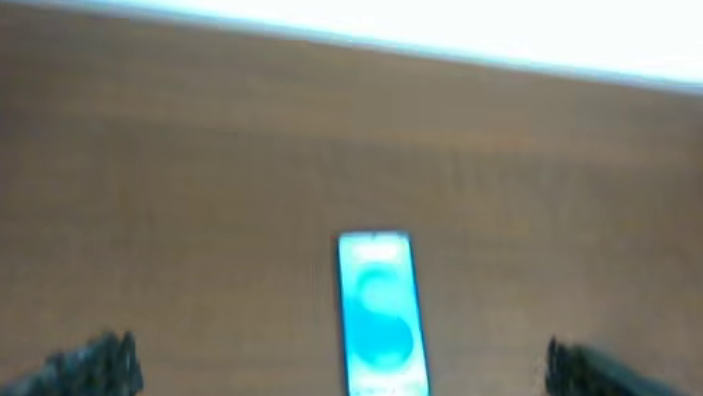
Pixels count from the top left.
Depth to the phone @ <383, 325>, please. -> 0.421 m
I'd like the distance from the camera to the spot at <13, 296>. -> 0.382 m
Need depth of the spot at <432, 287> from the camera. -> 0.453 m
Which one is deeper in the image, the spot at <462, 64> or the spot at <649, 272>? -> the spot at <462, 64>
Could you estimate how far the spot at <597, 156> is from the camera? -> 0.566 m
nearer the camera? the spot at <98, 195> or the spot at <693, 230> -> the spot at <98, 195>
